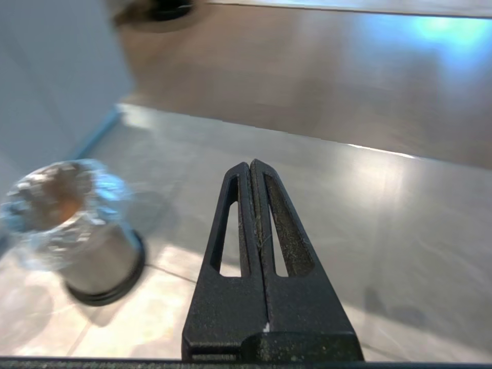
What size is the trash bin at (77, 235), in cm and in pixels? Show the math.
Real span ≈ 34.9 cm
Endpoints: (49, 165), (106, 304)
Span in pixels = √((106 − 49)² + (304 − 165)²) = 150 px
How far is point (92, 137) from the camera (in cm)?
114.4
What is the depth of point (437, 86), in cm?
114.1
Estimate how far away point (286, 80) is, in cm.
128.6
